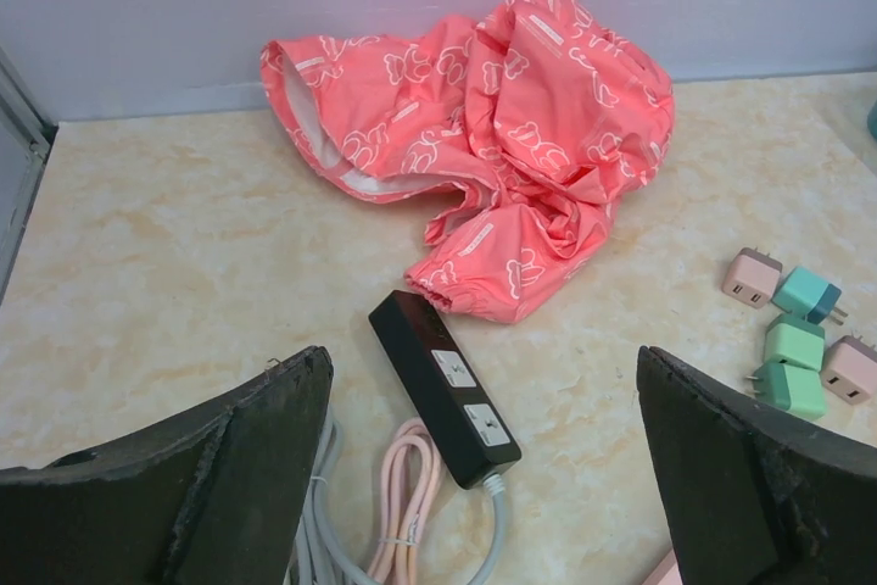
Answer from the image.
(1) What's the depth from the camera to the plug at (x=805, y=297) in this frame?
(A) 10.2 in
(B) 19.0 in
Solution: B
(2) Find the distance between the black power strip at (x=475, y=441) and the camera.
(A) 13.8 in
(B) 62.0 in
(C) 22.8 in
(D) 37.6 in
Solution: A
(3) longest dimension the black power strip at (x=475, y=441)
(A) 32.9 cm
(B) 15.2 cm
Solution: B
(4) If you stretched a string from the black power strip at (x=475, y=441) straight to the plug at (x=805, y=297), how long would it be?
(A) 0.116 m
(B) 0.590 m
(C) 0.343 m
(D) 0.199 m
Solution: C
